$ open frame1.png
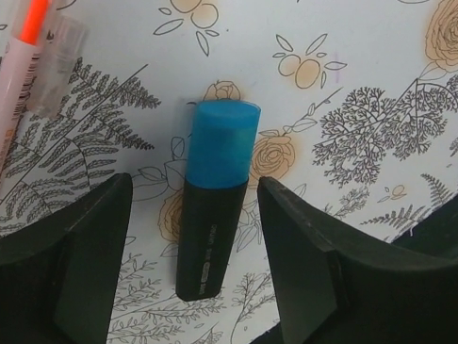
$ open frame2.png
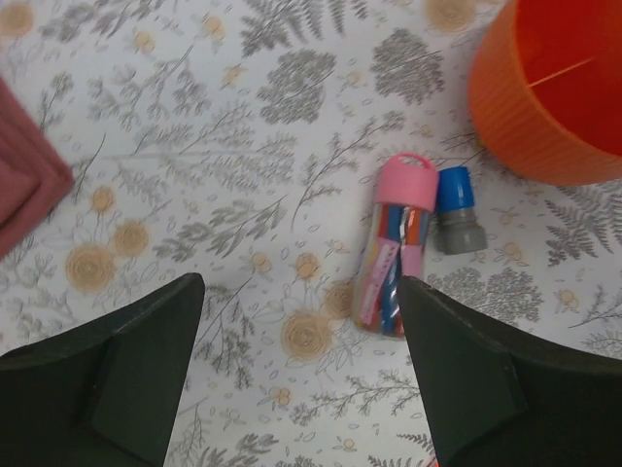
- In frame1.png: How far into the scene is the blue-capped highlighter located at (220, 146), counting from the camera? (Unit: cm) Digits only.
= 14.1
